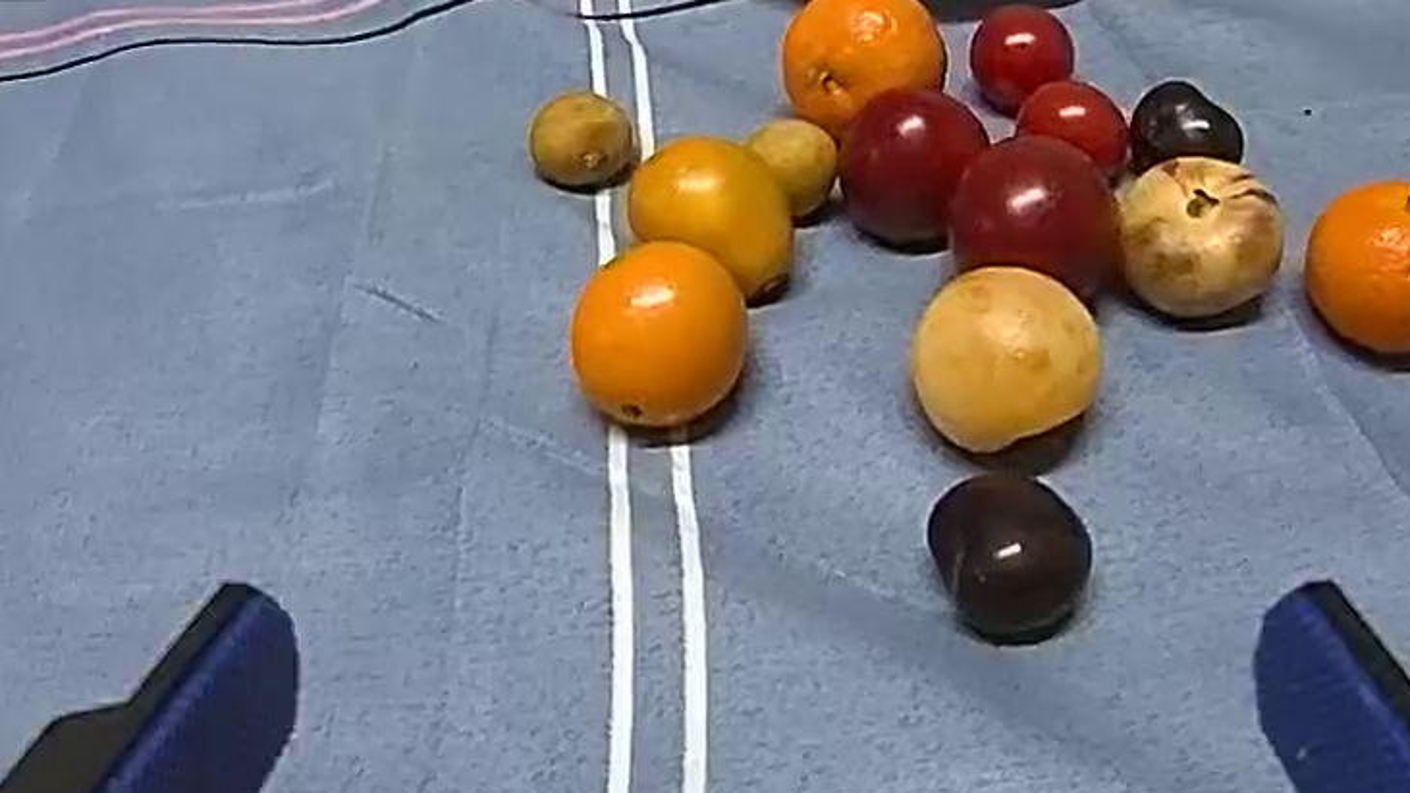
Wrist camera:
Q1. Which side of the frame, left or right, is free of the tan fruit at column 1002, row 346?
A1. left

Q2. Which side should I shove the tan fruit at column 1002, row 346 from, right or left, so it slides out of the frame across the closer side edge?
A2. left

